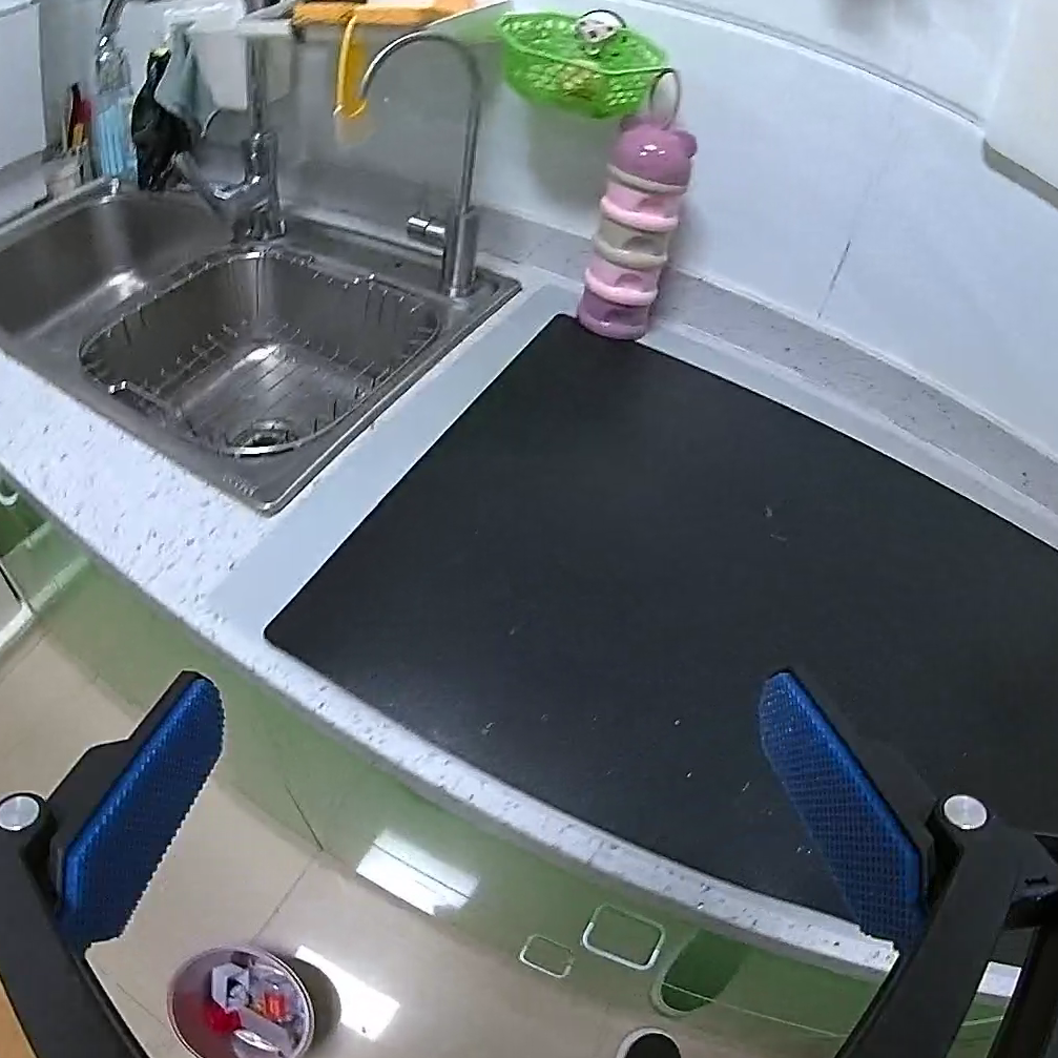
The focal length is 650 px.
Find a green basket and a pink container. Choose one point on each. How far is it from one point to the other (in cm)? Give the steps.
Green basket: pixel (547, 63), depth ≈ 46.7 cm
Pink container: pixel (612, 319), depth ≈ 61.6 cm
Gap in the image plane ≈ 21.2 cm
Depth gap = 61.6 − 46.7 = 14.9 cm
Straight-line distance = √(gap in the image plane² + depth gap²) = √(21.2² + 14.9²) = 25.9 cm
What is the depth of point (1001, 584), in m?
0.456
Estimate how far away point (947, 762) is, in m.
0.336
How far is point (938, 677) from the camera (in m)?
0.385
